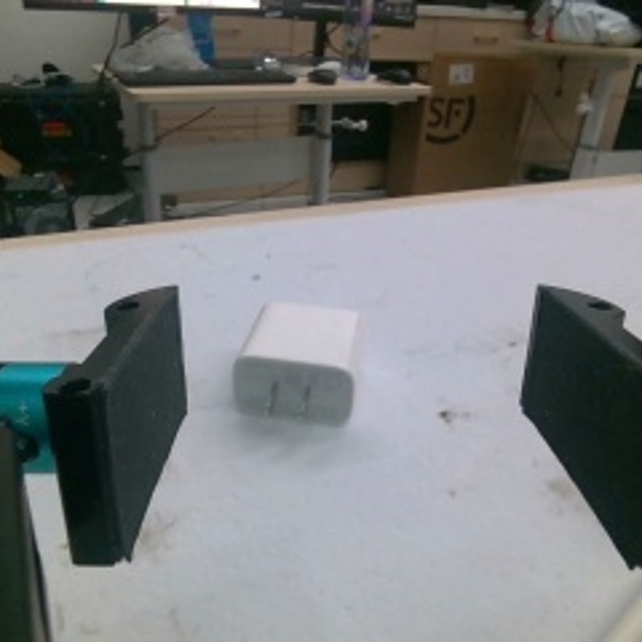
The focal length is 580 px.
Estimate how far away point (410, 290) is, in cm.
34.7
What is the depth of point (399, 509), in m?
0.195
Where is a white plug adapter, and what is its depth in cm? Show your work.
Position in the image: (298, 362)
Endpoints: (238, 353), (352, 370)
Size in pixels = sqrt((352 - 238)**2 + (370 - 353)**2) = 115 px
True size ~ 4.4 cm
Distance from the camera = focal length * true size / size in pixels = 580 * 4.4 / 115 = 22.2 cm
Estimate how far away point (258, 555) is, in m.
0.176
